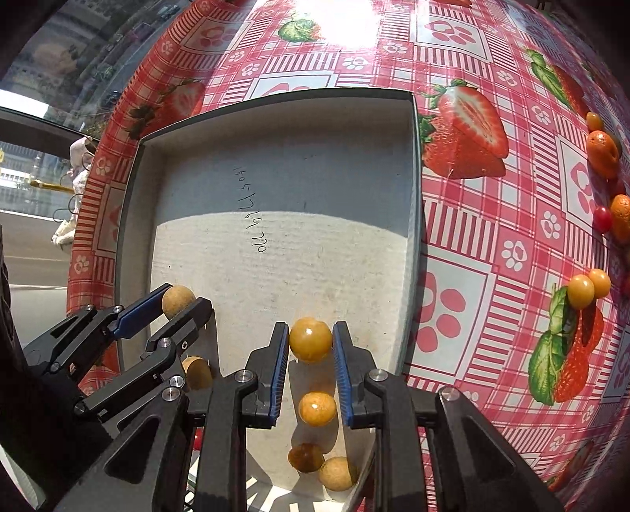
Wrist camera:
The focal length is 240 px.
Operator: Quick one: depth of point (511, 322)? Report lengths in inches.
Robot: approx. 4.1in
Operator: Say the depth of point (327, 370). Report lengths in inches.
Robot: approx. 5.2in
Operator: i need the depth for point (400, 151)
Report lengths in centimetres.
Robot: approx. 12.1cm
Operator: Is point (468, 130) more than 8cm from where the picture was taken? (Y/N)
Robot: Y
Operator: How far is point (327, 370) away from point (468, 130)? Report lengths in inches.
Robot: approx. 6.9in
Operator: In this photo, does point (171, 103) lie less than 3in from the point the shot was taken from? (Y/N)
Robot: N
